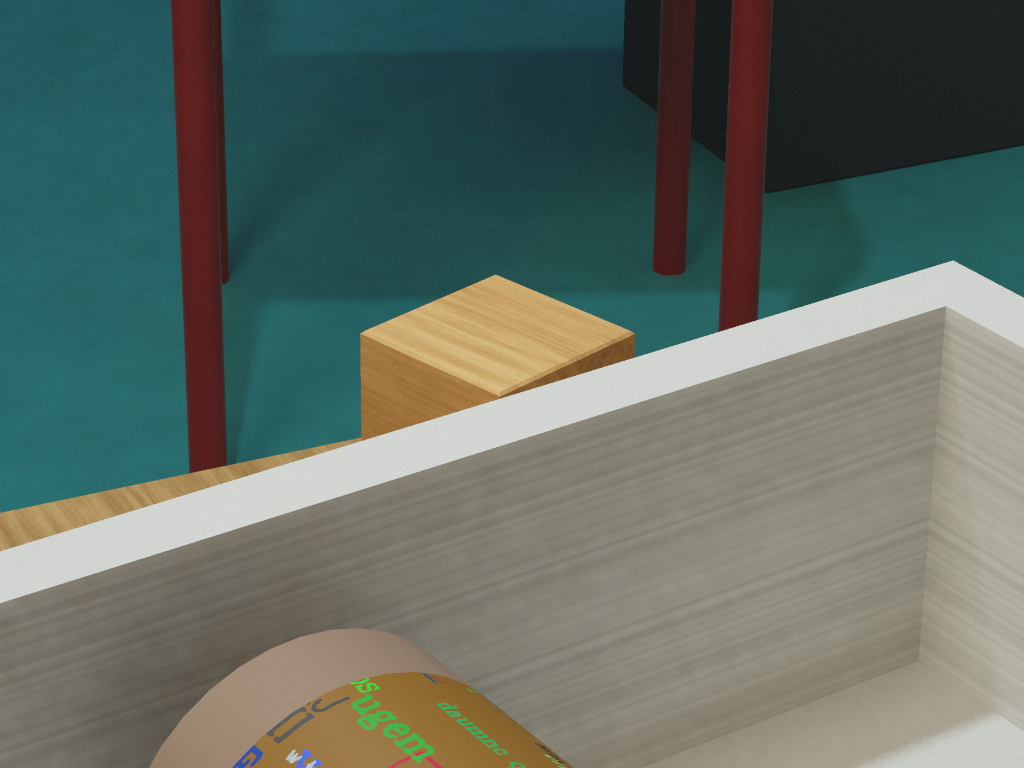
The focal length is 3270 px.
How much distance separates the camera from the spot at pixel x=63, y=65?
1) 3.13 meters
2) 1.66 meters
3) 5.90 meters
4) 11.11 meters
1) 3.13 meters

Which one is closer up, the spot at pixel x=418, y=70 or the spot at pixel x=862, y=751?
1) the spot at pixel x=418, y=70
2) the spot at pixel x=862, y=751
2) the spot at pixel x=862, y=751

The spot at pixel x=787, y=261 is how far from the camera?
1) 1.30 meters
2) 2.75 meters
2) 2.75 meters

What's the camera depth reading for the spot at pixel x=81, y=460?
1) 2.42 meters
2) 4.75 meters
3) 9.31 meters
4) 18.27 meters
1) 2.42 meters

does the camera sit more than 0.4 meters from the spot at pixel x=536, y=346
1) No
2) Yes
2) Yes

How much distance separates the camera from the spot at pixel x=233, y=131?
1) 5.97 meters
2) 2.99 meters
2) 2.99 meters

